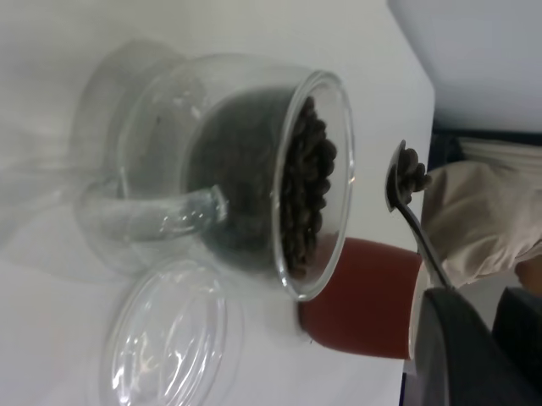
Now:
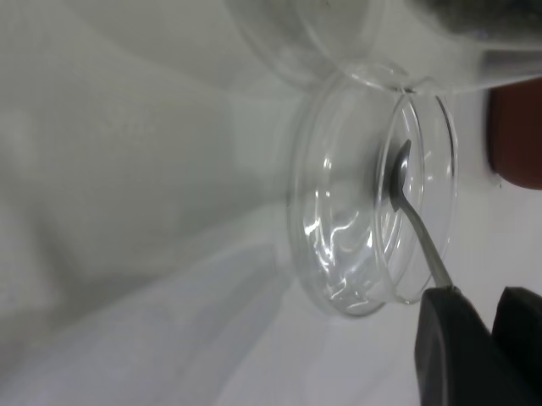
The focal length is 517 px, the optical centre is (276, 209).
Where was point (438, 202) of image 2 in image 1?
[245, 355]
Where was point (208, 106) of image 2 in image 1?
[49, 289]
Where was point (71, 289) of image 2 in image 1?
out of view
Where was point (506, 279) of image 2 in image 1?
out of view
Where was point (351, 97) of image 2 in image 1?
[170, 278]
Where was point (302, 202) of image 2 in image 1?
[114, 356]
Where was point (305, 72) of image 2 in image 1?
[133, 263]
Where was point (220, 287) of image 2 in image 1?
out of view
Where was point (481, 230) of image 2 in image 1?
[288, 379]
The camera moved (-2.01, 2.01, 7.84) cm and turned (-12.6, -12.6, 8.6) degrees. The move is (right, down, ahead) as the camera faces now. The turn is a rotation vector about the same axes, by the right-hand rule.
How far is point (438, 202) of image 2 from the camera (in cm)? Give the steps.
In image 1: (245, 355)
Lens distortion: small
Corrected for the turn = (245, 355) rotated by (12.6, 12.6, -8.6) degrees = (372, 233)
Shift in x = 372 − 438 = -66 px
Pixels from centre = 372 − 276 = 96 px
Depth = (focal length × move right − pixels from centre × move ahead) / shift = (517 × (-2.01) − 96 × 7.84) / (-66) = (-1039.17 − 752.64) / (-66) = -1791.81 / (-66) = 27.1 cm
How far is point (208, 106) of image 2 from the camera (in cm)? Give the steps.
In image 1: (49, 289)
Lens distortion: small
Corrected for the turn = (49, 289) rotated by (12.6, 12.6, -8.6) degrees = (182, 195)
Shift in y = 195 − 106 = 89 px
Pixels from centre = 195 − 209 = -14 px
Depth = (focal length × move down − pixels from centre × move ahead) / shift = (517 × 2.01 − (-14) × 7.84) / 89 = (1039.17 − (-109.76)) / 89 = 1148.93 / 89 = 12.9 cm
